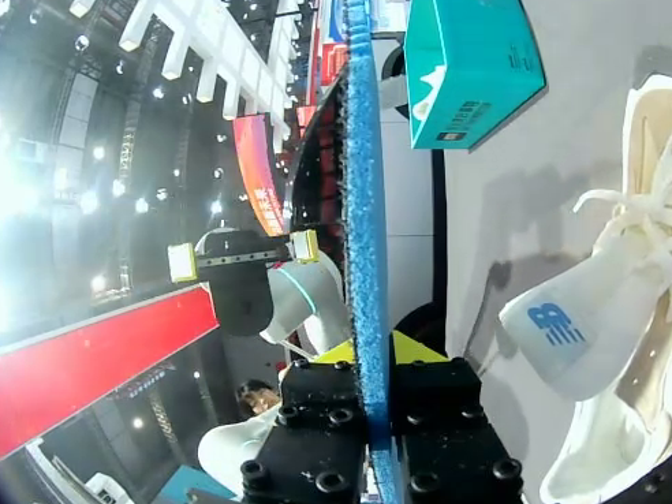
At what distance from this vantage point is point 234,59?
5731 millimetres

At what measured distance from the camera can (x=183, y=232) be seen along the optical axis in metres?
5.411

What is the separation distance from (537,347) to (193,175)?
6459mm

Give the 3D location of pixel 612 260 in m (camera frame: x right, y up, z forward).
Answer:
(0.127, -0.007, 0.089)

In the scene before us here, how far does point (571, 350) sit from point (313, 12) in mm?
8395

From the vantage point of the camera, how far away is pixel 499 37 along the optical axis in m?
0.247

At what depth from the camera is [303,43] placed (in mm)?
5953

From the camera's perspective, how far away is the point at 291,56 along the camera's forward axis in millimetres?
6042

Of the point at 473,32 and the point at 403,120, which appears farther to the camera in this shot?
the point at 403,120

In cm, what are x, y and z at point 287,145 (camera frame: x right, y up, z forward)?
(-115.9, 239.2, 624.5)

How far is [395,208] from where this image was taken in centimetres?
248.7

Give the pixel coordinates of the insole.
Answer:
(359,159)

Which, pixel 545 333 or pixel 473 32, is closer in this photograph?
pixel 545 333

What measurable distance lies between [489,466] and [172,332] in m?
6.068

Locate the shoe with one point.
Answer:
(661,310)

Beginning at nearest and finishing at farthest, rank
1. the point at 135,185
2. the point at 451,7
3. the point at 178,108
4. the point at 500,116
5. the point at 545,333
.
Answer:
the point at 545,333
the point at 451,7
the point at 500,116
the point at 135,185
the point at 178,108

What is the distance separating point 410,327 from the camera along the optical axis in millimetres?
2497

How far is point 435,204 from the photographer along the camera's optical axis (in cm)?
246.8

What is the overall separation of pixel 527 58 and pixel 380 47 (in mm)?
2926
